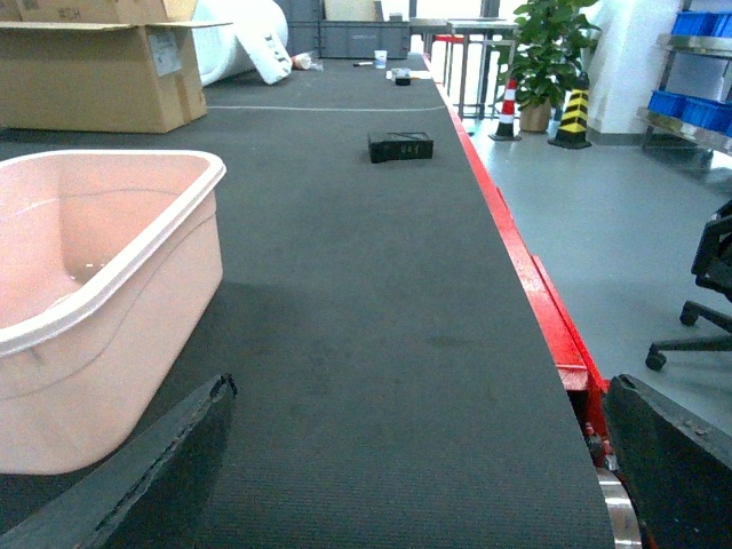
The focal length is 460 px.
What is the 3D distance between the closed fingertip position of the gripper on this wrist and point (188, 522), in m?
0.051

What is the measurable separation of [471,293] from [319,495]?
29.3cm

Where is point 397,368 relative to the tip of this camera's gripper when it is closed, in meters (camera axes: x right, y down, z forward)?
(0.012, 0.053, 0.314)

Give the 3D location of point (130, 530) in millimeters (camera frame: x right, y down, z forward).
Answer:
(-37, 37, 68)

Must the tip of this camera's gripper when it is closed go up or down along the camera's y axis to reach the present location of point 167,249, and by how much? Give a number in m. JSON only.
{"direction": "up", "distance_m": 0.051}

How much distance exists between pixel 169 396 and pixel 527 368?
0.313m

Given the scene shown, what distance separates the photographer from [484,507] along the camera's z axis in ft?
1.005

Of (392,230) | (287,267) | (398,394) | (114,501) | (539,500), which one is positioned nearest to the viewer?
(114,501)

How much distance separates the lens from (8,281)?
45.1 cm

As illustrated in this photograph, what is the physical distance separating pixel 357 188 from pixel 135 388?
57.8 centimetres

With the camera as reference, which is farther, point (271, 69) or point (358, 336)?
point (271, 69)

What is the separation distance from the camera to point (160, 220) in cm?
33.8

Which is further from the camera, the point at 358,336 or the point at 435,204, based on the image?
the point at 435,204

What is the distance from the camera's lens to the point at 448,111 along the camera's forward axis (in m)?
1.429

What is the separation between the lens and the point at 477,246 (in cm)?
63.2

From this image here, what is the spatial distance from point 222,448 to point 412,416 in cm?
28.9

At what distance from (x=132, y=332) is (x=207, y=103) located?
1.456m

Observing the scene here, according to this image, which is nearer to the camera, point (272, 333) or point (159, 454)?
point (159, 454)

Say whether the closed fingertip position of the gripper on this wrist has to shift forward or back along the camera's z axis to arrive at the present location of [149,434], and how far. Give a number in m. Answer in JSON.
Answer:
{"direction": "back", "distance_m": 0.020}

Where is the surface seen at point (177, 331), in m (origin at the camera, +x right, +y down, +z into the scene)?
(-0.174, 0.040, 0.404)

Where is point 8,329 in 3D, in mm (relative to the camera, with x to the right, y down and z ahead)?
(-179, 22, 222)

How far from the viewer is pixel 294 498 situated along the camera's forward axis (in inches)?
12.33

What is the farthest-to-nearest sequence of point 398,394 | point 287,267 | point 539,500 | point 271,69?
point 271,69
point 287,267
point 398,394
point 539,500

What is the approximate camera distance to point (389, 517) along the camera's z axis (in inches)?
11.90

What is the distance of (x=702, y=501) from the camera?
7.4cm

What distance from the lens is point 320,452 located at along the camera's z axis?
0.342 meters

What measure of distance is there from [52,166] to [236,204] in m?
0.305
